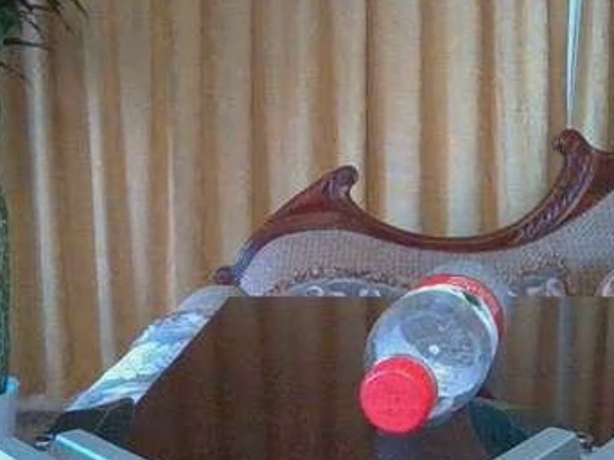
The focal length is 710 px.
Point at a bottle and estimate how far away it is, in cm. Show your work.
Position in the image: (433, 345)
Edge pixels: (390, 305), (477, 392)
Size in pixels = √((477 − 390)² + (392 − 305)²) = 123 px
Actual size ≈ 6.4 cm
Distance = focal length × actual size ÷ size in pixels = 710 × 6.4 ÷ 123 = 36.9 cm
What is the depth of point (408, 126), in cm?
227.3
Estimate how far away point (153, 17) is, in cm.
232.9
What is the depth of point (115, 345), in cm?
248.2
